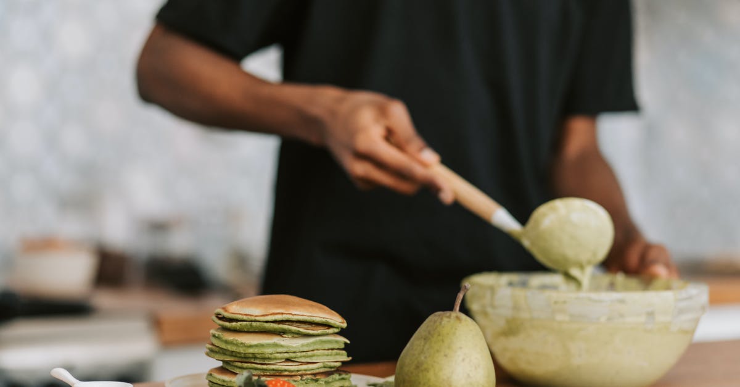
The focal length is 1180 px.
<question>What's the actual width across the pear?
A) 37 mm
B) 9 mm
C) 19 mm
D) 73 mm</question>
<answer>D</answer>
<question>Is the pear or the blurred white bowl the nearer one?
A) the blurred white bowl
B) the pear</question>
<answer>B</answer>
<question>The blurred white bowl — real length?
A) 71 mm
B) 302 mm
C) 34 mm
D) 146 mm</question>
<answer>D</answer>
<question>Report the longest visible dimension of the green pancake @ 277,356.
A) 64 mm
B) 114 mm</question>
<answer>B</answer>
